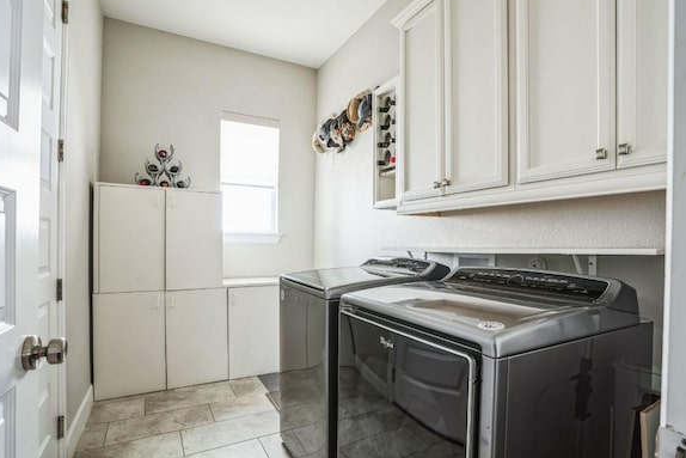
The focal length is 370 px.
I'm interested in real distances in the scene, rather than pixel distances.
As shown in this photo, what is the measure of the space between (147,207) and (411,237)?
2046 millimetres

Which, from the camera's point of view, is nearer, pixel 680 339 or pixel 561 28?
pixel 680 339

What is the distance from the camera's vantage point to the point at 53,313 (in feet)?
6.04

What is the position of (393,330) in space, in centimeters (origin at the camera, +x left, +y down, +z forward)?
(-17, 34, 123)

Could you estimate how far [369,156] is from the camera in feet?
9.68

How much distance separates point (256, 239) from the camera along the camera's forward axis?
3.70 m

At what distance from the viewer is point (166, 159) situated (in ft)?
10.6

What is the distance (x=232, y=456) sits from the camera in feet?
6.81

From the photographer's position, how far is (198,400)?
279 centimetres

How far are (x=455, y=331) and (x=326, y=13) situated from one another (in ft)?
9.40

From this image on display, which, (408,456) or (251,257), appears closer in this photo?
(408,456)

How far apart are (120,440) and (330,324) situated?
165cm

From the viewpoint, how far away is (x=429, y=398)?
1072 millimetres

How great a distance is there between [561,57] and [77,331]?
2.89m

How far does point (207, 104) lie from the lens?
11.5ft

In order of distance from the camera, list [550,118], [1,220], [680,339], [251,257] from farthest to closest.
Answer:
1. [251,257]
2. [550,118]
3. [1,220]
4. [680,339]

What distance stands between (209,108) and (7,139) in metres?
3.06

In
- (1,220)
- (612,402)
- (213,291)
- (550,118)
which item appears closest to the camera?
(1,220)

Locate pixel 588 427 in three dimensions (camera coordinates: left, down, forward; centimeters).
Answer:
(-69, 56, 101)

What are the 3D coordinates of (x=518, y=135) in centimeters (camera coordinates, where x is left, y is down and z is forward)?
(-65, -35, 138)

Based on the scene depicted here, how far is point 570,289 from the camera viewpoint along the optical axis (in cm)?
127

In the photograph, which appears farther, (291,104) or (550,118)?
(291,104)

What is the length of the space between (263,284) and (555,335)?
2.68 metres
